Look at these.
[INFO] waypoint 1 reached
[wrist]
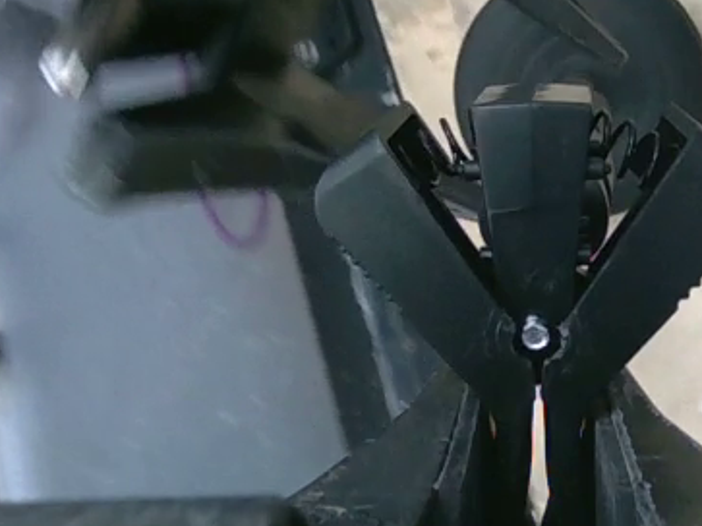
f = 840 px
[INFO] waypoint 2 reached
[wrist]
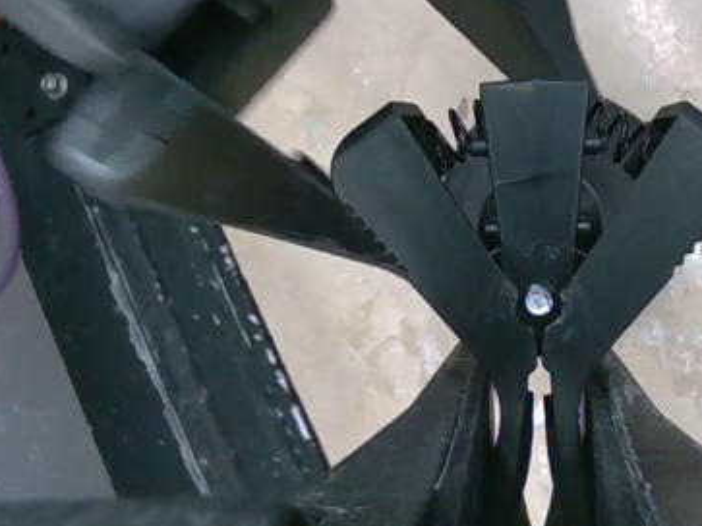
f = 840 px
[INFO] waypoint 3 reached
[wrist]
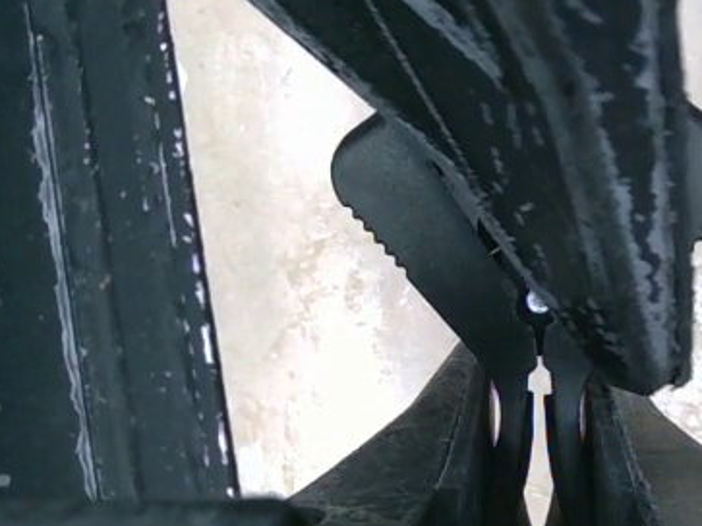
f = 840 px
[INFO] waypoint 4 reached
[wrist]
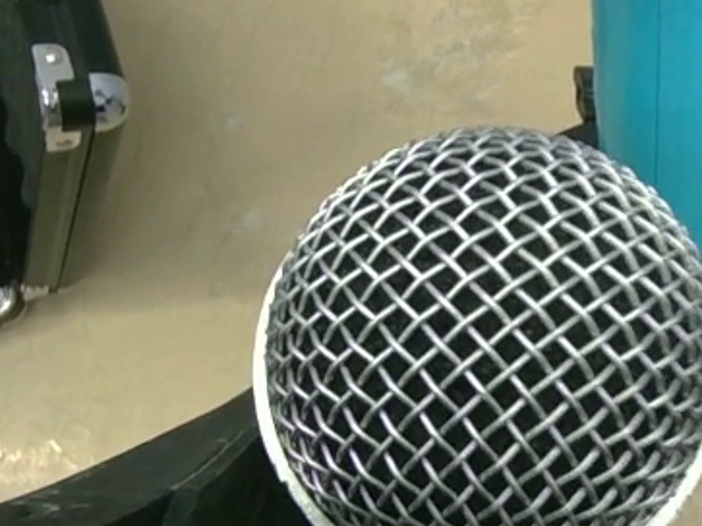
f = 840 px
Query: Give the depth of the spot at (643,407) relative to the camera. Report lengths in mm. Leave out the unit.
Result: 87
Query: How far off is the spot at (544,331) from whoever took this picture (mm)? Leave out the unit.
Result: 87
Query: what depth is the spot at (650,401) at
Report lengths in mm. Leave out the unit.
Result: 87
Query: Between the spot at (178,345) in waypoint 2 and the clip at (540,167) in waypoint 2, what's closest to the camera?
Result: clip at (540,167) in waypoint 2
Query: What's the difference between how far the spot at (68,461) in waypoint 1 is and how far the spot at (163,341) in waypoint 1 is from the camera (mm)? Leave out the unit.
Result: 103
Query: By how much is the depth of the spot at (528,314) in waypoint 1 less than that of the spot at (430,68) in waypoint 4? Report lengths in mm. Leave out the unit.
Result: 453
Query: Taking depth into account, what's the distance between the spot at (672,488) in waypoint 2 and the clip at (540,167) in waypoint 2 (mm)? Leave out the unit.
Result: 47
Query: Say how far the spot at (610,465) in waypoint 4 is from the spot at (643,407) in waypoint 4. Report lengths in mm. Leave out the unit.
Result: 7
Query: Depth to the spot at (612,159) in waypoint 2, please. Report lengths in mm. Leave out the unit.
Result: 109
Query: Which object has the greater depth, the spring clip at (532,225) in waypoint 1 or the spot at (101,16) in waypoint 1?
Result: spot at (101,16) in waypoint 1
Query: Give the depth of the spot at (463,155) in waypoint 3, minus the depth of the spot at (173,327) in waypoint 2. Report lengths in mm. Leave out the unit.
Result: -389
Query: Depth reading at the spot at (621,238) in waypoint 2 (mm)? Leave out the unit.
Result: 102
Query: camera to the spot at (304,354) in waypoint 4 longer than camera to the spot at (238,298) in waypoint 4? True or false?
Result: False.
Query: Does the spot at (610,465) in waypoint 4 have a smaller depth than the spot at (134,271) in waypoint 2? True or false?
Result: True.
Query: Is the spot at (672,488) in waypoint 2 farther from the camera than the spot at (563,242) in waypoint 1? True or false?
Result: False.
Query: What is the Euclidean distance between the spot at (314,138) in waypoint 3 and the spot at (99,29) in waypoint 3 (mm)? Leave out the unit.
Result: 113
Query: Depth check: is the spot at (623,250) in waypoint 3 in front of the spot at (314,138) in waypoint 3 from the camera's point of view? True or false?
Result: True.
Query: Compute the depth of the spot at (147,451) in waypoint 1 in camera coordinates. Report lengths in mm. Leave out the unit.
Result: 653
